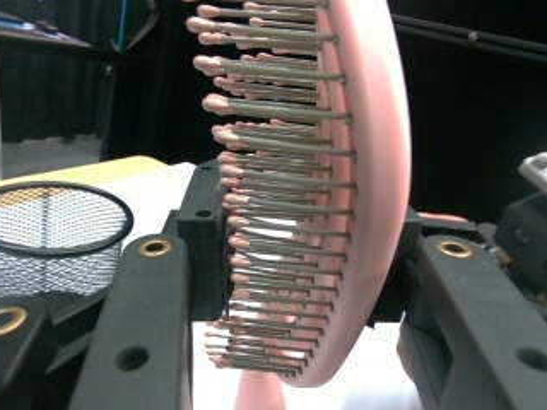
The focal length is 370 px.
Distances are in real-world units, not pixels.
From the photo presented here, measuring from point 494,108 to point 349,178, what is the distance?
1.113 m

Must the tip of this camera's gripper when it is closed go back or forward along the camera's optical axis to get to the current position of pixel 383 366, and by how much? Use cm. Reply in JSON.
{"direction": "forward", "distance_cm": 20.7}

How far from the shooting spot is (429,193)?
1114 millimetres

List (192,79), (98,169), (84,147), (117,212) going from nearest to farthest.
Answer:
(117,212) < (98,169) < (192,79) < (84,147)

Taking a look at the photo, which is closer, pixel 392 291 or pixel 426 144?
pixel 392 291

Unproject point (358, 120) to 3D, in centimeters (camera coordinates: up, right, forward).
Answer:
(1.5, 1.5, 6.7)

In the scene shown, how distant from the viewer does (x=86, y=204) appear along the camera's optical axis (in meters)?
0.253

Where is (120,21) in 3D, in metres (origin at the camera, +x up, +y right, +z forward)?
(1.063, -0.885, 2.093)

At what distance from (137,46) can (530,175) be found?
143.5 centimetres

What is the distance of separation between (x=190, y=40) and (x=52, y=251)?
1.328 m

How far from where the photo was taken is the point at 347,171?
7.3 cm

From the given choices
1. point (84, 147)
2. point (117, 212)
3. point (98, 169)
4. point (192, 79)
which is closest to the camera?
point (117, 212)

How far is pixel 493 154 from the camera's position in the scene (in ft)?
3.350

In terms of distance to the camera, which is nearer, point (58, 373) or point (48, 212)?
point (58, 373)

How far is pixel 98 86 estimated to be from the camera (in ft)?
7.642

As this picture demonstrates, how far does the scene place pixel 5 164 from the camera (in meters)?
1.846

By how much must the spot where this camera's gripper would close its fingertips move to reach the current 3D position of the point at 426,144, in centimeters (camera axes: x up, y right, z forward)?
(17.7, 43.6, 97.8)

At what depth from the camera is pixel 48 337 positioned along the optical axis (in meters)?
0.060

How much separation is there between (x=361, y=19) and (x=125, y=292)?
0.063 metres

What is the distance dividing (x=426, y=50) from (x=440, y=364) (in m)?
1.140

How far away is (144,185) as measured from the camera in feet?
1.715

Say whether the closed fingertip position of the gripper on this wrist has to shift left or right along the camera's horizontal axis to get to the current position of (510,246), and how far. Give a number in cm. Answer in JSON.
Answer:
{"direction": "right", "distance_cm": 10.8}

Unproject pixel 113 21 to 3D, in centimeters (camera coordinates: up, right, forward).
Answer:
(106.5, -92.7, 209.5)

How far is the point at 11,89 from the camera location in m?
1.935

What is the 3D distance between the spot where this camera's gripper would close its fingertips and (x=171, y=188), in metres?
0.450

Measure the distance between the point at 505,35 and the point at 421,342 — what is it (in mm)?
1134
